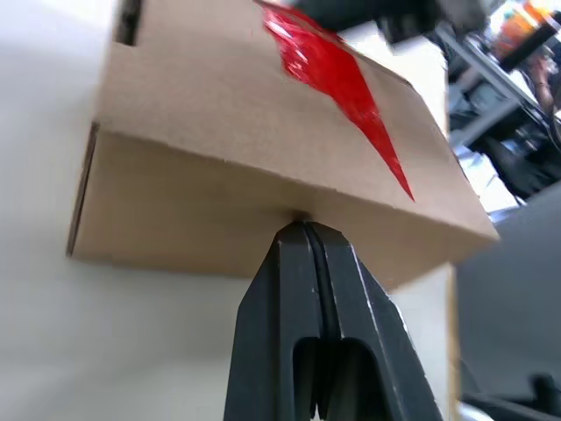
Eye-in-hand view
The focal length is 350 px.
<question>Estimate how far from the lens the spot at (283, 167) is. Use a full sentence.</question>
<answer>The range from the camera to the spot at (283, 167) is 7.9 cm.</answer>
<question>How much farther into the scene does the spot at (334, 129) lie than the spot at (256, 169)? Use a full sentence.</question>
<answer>Seen from the camera, the spot at (334, 129) lies further off than the spot at (256, 169) by about 3.0 cm.</answer>
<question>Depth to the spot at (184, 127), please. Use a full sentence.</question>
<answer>The range from the camera to the spot at (184, 127) is 7.0 cm.</answer>
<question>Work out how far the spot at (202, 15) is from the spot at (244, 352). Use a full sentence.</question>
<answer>The 3D distance between the spot at (202, 15) and the spot at (244, 352) comes to 9.5 cm.</answer>
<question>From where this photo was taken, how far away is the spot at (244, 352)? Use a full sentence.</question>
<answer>The camera sees the spot at (244, 352) at a depth of 5.7 cm.</answer>
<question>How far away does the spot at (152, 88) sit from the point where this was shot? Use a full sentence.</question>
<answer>Measured from the camera, the spot at (152, 88) is 7.2 cm away.</answer>
